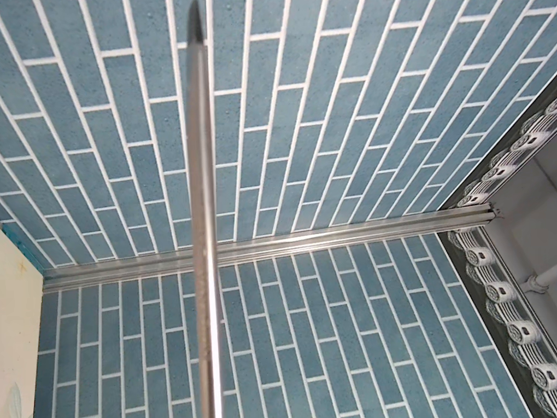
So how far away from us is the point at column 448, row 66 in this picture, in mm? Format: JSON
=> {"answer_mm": 546}
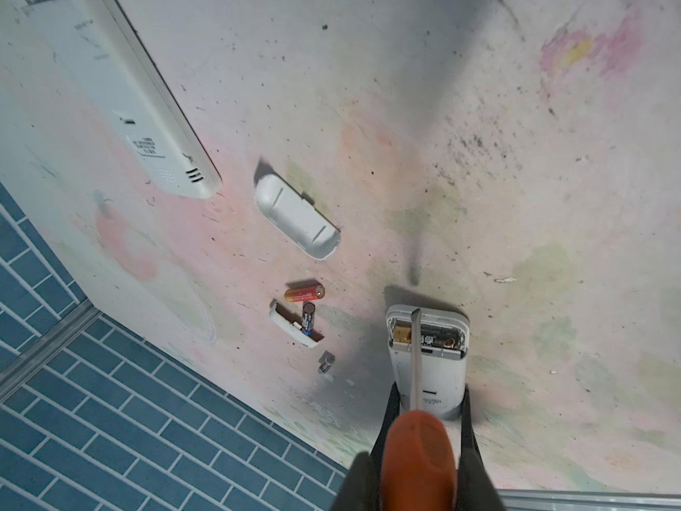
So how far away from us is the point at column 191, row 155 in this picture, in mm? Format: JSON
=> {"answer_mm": 236}
